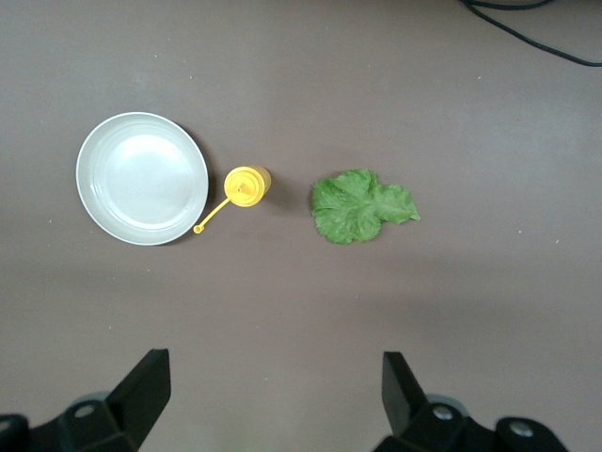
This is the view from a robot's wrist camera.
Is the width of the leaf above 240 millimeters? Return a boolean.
False

